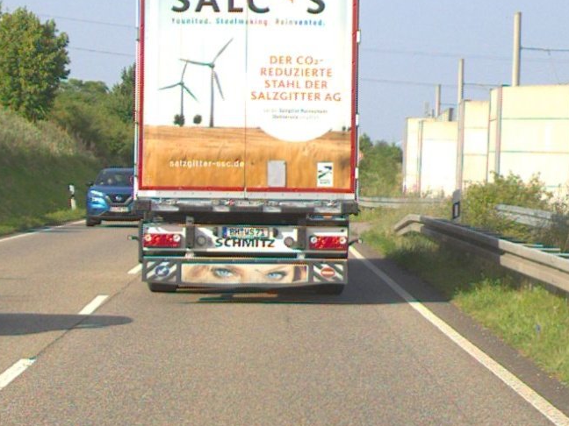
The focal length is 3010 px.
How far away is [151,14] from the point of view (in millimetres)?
32916

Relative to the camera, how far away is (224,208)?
33188 mm

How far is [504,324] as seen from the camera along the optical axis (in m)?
29.2

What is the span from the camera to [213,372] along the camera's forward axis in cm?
2199

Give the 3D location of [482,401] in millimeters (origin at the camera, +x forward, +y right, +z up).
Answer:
(19629, 1291, -1227)

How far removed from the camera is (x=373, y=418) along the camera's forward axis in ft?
59.9

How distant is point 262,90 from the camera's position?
109ft

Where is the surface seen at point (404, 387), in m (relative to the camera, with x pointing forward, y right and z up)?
(20.70, 0.82, -1.20)

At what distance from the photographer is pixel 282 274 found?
3326 centimetres

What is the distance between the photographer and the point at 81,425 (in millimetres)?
17333

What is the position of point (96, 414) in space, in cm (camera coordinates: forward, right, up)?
(1828, -114, -122)

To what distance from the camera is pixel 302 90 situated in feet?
109
